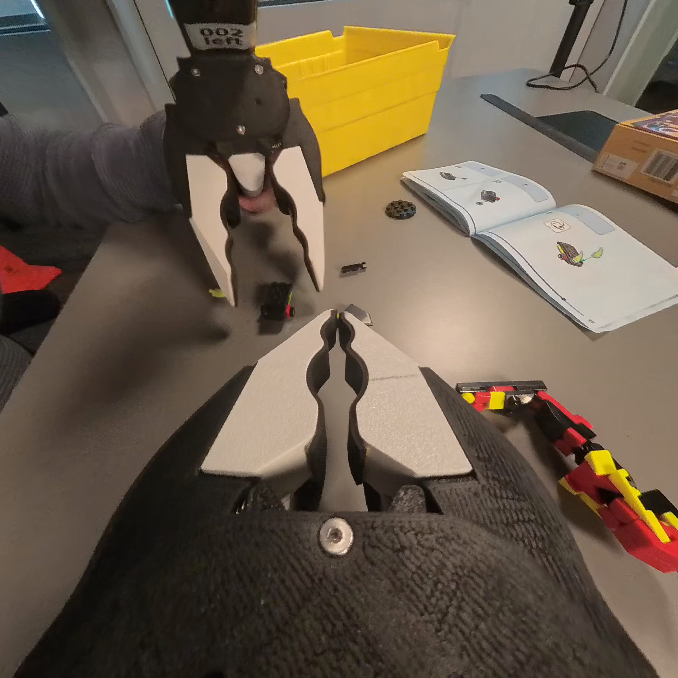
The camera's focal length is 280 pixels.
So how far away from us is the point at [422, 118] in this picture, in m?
around 0.403m
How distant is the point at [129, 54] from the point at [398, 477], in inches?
around 113.0in
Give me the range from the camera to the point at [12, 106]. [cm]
around 195.0cm
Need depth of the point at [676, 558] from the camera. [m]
around 0.104m
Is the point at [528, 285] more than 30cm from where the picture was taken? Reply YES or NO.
NO
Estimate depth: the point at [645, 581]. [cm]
around 12.1cm
